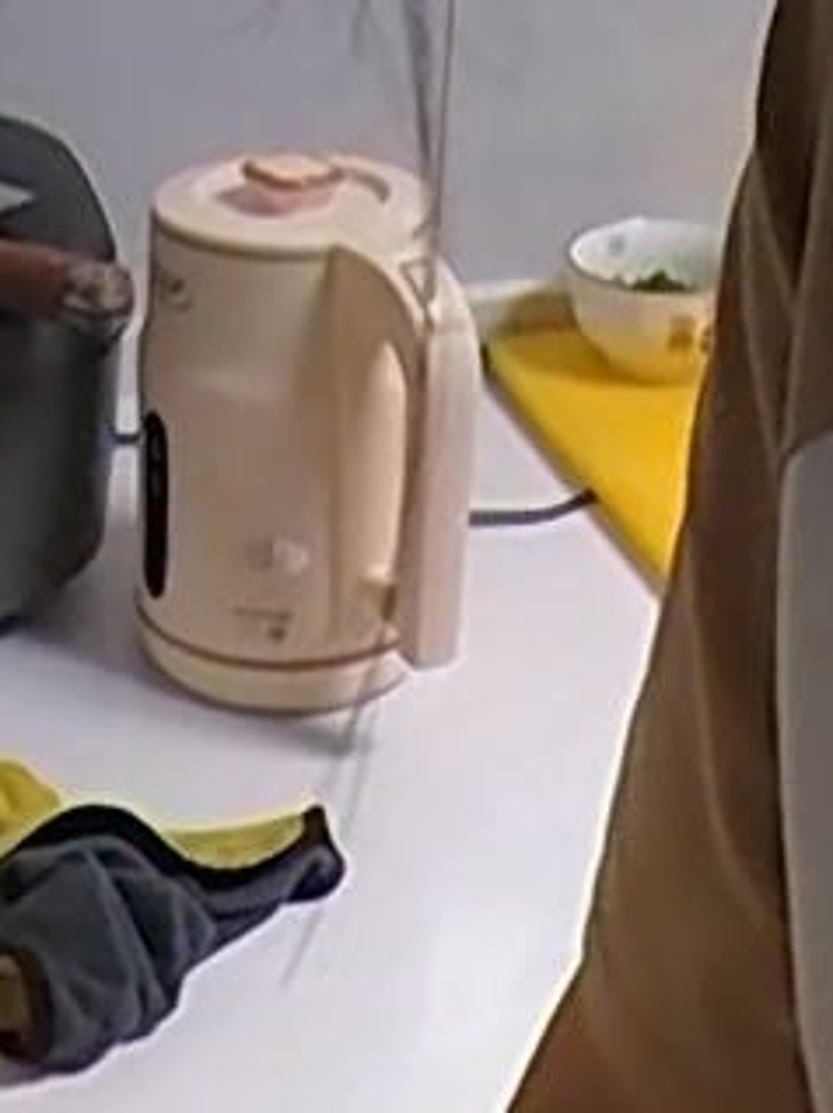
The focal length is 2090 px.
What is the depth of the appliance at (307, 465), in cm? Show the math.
Endpoints: (307, 153), (307, 712)
Real span ≈ 27.1 cm
Span in the image = 712 - 153 = 559 px
Distance = focal length * real span / span in the image = 2090 * 27.1 / 559 = 101.3 cm
